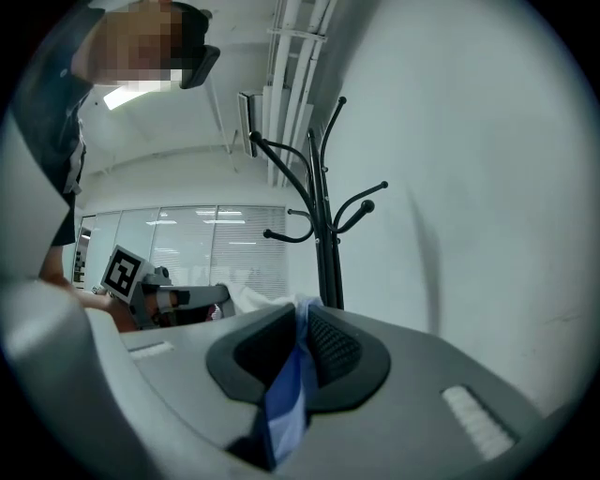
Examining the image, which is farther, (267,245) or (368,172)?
(267,245)

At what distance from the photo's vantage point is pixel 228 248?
1.895 metres

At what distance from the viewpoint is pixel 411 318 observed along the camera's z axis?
41.9cm

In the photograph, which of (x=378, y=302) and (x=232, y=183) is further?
(x=232, y=183)

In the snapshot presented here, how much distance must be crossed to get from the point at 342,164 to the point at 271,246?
4.813 ft

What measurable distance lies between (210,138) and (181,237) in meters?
1.824

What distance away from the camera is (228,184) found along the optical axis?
7.215 ft

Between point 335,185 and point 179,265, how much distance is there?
2.334 m

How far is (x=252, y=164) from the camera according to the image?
2.414 metres

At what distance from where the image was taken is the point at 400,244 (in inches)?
20.02

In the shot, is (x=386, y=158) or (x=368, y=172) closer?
(x=386, y=158)

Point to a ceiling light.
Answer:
(116, 97)

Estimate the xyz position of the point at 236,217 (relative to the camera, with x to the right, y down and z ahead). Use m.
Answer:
(-1.050, -0.284, 2.058)

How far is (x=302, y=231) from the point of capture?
214.2 centimetres

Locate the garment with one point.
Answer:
(287, 395)

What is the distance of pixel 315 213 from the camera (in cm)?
31.0

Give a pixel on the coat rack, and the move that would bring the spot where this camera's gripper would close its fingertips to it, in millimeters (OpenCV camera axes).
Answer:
(319, 225), offset (39, -77, 199)

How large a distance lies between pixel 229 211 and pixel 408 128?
2.302 m

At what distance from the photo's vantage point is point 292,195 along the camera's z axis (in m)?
2.367

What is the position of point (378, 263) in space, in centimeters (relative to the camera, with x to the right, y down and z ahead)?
(35.7, 13.4, 63.6)
